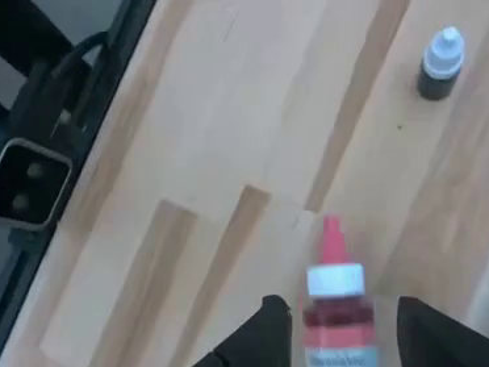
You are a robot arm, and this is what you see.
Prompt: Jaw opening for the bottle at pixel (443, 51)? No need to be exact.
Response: 17 mm

